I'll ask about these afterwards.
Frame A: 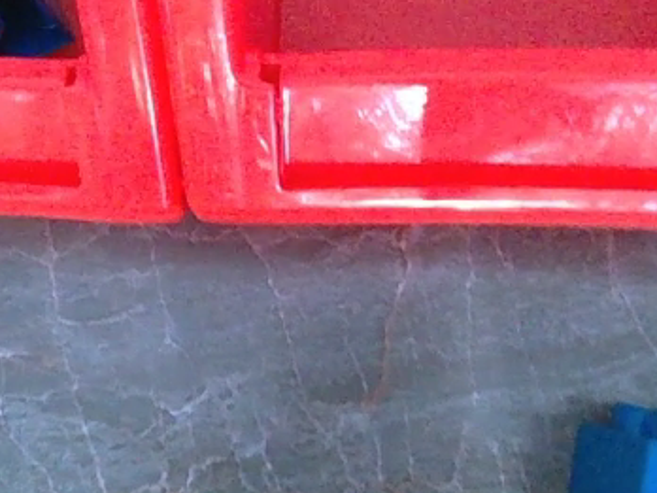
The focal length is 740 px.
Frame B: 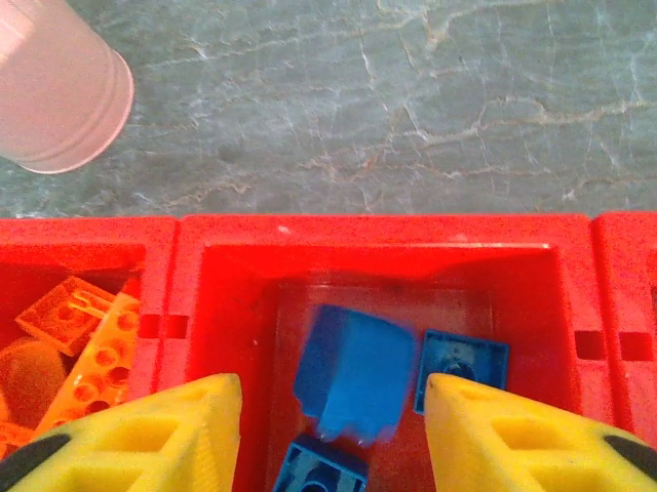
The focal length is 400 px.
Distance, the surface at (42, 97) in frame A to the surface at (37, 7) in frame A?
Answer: Around 4.1 cm.
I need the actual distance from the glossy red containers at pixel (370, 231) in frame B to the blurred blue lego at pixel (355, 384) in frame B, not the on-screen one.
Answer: Around 5.6 cm.
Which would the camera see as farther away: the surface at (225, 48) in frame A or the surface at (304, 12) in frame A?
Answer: The surface at (304, 12) in frame A.
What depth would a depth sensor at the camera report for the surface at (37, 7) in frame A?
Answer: Around 13.9 cm.
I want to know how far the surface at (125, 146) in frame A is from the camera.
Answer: Around 10.9 cm.
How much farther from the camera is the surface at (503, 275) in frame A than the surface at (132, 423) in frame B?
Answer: 7.7 cm.
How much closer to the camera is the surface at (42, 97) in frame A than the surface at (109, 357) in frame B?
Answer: 4.3 cm.
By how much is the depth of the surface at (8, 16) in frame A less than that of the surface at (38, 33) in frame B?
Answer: 4.0 cm.
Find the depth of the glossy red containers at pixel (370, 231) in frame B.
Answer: Around 11.6 cm.
